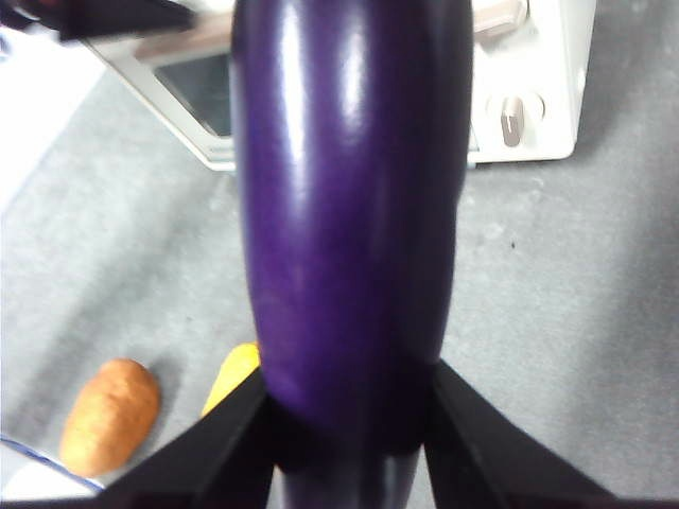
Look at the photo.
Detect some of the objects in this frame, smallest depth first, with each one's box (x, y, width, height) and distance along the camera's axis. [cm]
- white toaster oven: [89, 0, 506, 170]; 28.3 cm
- yellow vegetable: [202, 343, 58, 74]; 35.7 cm
- yellow vegetable: [59, 358, 101, 119]; 38.4 cm

